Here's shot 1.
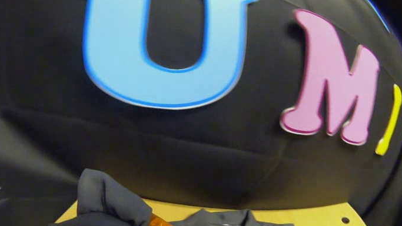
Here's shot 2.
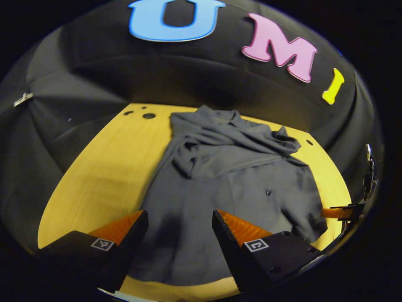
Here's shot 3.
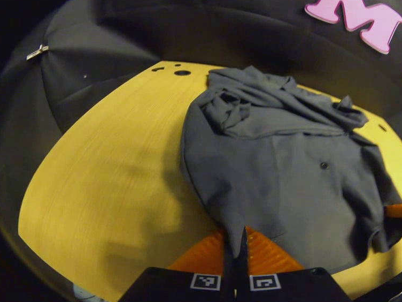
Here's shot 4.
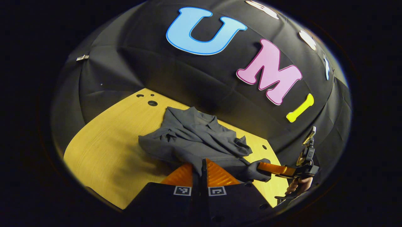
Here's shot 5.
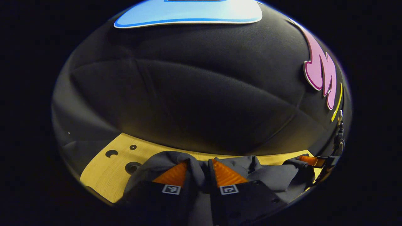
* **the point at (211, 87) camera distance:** 0.133 metres
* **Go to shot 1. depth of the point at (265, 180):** 0.420 metres
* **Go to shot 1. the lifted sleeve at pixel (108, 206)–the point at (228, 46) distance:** 0.305 metres
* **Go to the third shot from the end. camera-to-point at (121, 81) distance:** 0.598 metres
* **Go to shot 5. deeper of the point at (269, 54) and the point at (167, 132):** the point at (167, 132)
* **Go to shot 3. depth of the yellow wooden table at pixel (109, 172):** 0.218 metres
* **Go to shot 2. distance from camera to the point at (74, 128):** 0.410 metres
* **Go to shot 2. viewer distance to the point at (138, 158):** 0.288 metres
